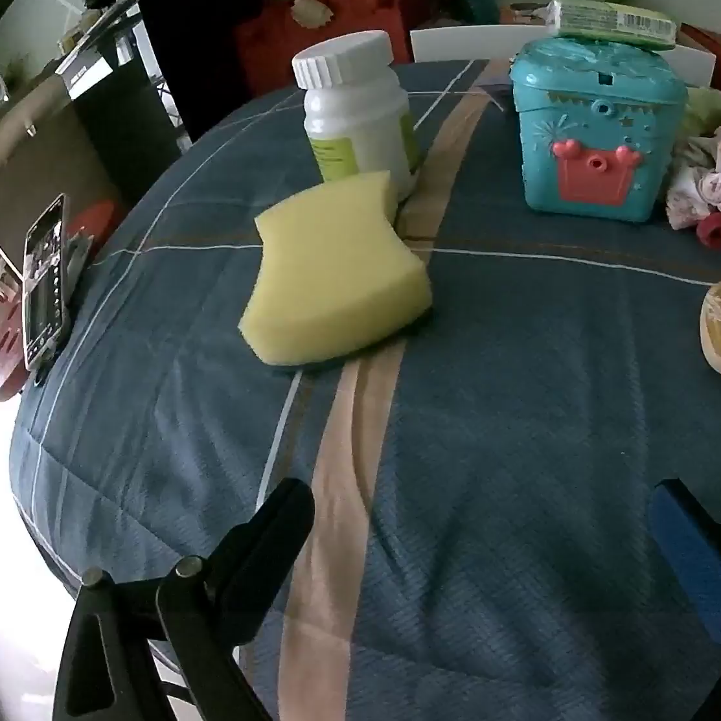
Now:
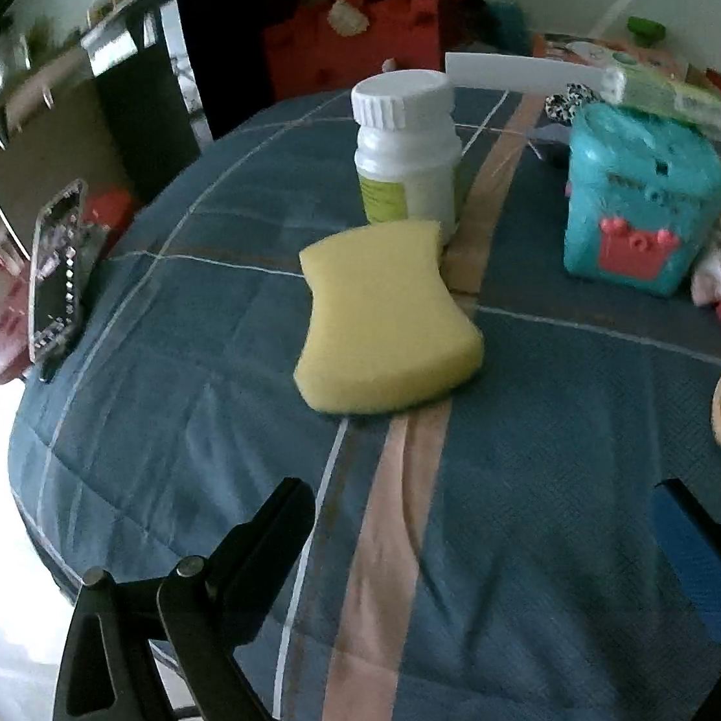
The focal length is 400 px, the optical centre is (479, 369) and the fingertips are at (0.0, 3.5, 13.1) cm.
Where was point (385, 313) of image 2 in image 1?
[331, 259]
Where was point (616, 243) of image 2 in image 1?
[573, 166]
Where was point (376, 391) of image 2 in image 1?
[321, 335]
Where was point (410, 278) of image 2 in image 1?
[356, 224]
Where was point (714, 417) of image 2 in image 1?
[703, 336]
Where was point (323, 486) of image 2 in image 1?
[276, 441]
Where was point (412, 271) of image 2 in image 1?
[359, 218]
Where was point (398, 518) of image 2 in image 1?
[348, 469]
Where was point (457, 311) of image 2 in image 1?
[403, 248]
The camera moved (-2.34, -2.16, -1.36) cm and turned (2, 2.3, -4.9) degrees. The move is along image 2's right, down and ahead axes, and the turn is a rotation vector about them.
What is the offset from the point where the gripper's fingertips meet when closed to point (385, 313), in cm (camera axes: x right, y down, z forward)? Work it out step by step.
Match in image 1: (331, 259)
Lens distortion: too large to triangulate
Depth by eye ≈ 15.9 cm
Right of the camera = (x - centre x) · depth / focal length = (385 - 479) · 15.9 / 400 = -3.7 cm
Down from the camera = (y - centre y) · depth / focal length = (313 - 369) · 15.9 / 400 = -2.2 cm
From the fingertips = (right, down, depth) - fingertips = (-3.7, -2.2, 15.9) - (0.0, 3.5, 13.1) = (-3.7, -5.7, 2.8) cm
Between the fingers? no
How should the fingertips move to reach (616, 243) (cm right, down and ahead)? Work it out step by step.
Match in image 1: (573, 166)
Lens distortion: too large to triangulate
Depth by eye ≈ 18.7 cm
Right of the camera ≈ 7.0 cm
Down from the camera ≈ -6.4 cm
From the fingertips = (right, down, depth) - fingertips = (7.0, -6.4, 18.7) - (0.0, 3.5, 13.1) = (7.0, -9.9, 5.6) cm
Between the fingers? no
